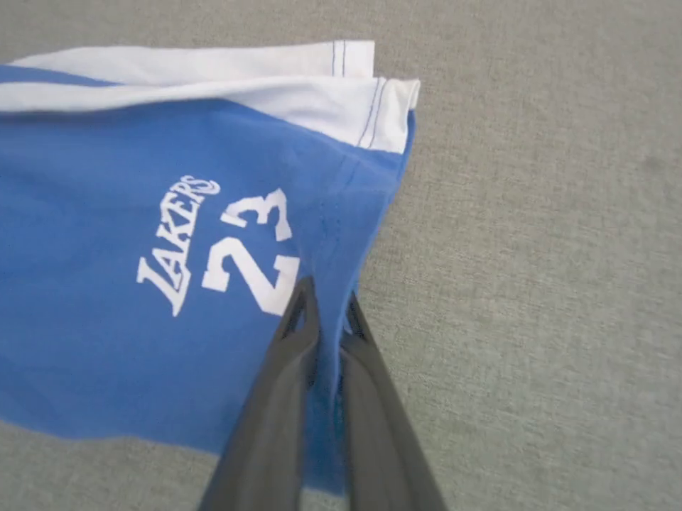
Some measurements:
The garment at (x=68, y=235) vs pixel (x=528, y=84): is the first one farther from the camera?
No.

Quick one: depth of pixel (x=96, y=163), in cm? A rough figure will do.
14

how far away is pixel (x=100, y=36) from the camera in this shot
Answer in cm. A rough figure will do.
18

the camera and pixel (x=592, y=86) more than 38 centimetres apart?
No.

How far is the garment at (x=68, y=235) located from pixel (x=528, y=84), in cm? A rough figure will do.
22

